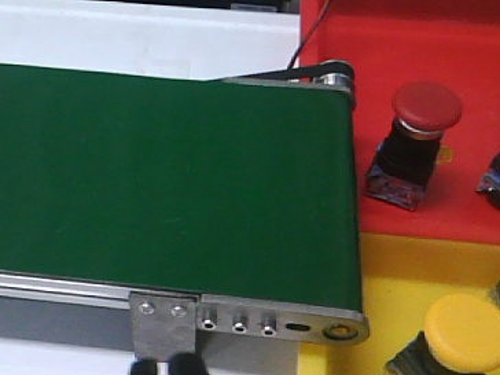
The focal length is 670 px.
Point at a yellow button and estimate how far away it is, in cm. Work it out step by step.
Position in the image: (469, 331)
Endpoints: (468, 294), (468, 372)
Size in pixels = 372 − 294 = 78 px
True size ≈ 3.6 cm
Distance from the camera = focal length × true size ÷ size in pixels = 670 × 3.6 ÷ 78 = 30.9 cm
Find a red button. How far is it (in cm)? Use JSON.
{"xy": [426, 105], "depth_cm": 37.8}
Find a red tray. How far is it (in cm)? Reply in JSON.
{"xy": [499, 39], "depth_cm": 52.4}
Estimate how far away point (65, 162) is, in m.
0.370
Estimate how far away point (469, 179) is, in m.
0.443
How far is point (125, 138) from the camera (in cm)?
37.9
